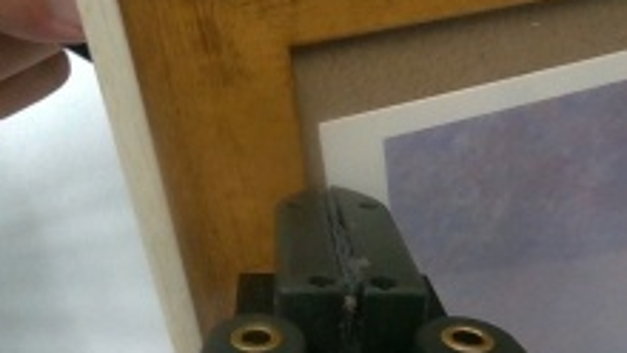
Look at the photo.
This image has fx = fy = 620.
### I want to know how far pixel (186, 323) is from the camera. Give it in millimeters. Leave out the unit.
109

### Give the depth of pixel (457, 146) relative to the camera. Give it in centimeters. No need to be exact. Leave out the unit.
14

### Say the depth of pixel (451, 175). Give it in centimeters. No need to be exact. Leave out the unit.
14

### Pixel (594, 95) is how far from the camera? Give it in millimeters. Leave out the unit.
150

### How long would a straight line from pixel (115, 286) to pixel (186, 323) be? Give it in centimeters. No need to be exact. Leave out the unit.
17

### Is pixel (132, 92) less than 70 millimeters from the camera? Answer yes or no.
No.

